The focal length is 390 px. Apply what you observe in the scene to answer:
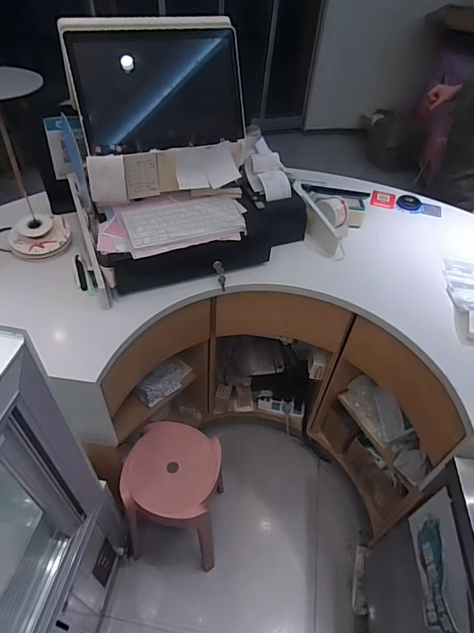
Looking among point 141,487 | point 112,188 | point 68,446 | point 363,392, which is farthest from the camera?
point 363,392

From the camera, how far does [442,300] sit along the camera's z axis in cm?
99.4

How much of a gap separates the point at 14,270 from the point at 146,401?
1.806 feet

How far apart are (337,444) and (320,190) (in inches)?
34.93

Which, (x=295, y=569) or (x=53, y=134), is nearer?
(x=53, y=134)

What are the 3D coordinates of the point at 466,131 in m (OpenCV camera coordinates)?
(0.776, -0.624, 1.342)

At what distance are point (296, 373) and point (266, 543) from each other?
609 millimetres

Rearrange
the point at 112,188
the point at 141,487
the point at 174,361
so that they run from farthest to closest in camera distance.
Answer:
the point at 174,361 → the point at 141,487 → the point at 112,188

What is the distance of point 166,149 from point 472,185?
44.62 inches

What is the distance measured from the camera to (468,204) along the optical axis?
1.469 m

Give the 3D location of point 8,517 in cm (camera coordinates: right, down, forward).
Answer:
(-72.6, 63.8, 122.0)

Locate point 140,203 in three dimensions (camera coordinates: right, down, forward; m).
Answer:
(-0.252, -0.295, 1.015)

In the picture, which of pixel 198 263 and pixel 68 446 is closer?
pixel 68 446

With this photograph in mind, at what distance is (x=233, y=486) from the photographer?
1.460 m

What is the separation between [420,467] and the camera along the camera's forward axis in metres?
1.058

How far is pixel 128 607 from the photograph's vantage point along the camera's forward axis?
1.170 metres

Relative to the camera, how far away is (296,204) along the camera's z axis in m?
1.111

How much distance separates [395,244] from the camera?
120.7 cm

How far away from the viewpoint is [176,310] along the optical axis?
102.7cm

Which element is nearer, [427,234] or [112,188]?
[112,188]

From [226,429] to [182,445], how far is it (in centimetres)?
43.6

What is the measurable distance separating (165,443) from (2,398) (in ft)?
2.314

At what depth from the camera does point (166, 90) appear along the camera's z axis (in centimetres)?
88.2
